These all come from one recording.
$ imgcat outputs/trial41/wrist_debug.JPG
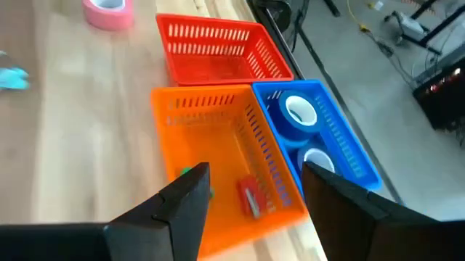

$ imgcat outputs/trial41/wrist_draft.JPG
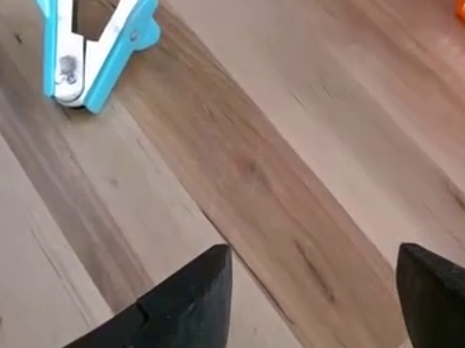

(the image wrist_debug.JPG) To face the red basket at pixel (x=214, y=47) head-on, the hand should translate 4.3 cm to the left and 4.9 cm up.
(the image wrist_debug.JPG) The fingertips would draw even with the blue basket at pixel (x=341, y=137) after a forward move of 17.8 cm.
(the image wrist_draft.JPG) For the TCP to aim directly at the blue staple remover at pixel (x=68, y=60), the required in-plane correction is 9.1 cm to the left and 4.0 cm up.
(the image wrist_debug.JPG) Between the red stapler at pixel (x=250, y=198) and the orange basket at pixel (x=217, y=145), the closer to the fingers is the red stapler.
